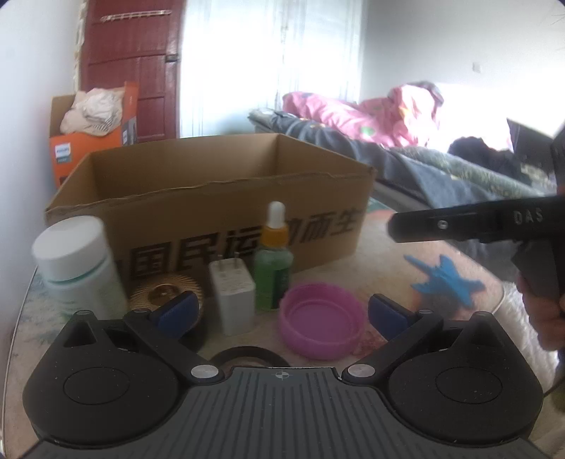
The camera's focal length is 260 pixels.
> Which is at less depth: point (x=379, y=261) or point (x=181, y=36)?
Options: point (x=181, y=36) | point (x=379, y=261)
point (x=379, y=261)
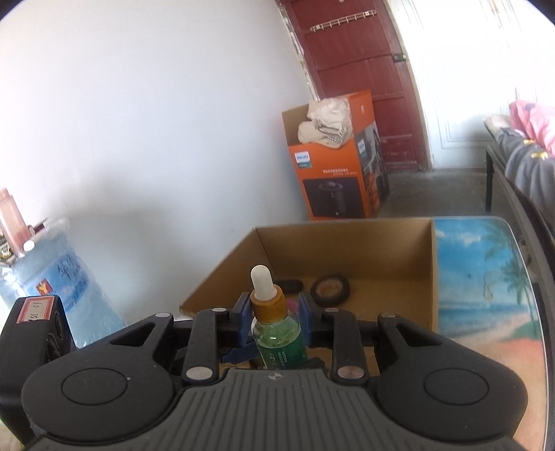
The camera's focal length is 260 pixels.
> Which is at less depth: point (x=155, y=51) or point (x=275, y=31)?
Options: point (x=275, y=31) | point (x=155, y=51)
point (x=155, y=51)
